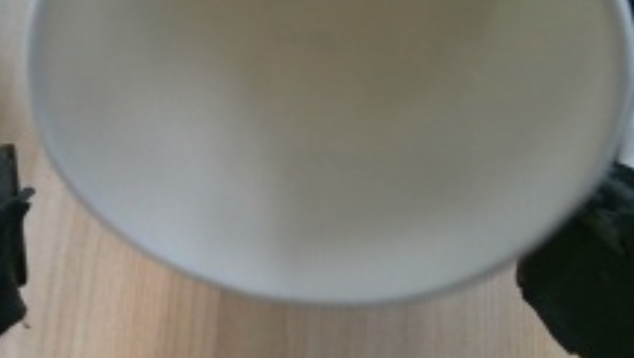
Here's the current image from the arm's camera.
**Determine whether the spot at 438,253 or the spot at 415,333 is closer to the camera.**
the spot at 438,253

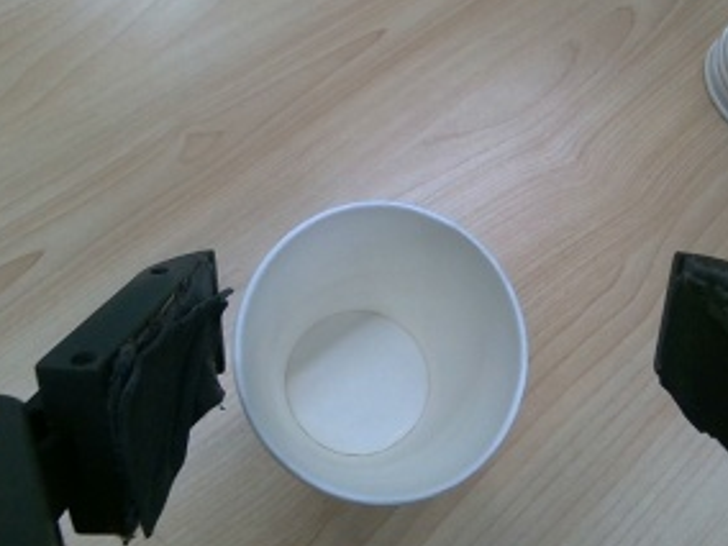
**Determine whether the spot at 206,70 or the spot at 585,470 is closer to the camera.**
the spot at 585,470

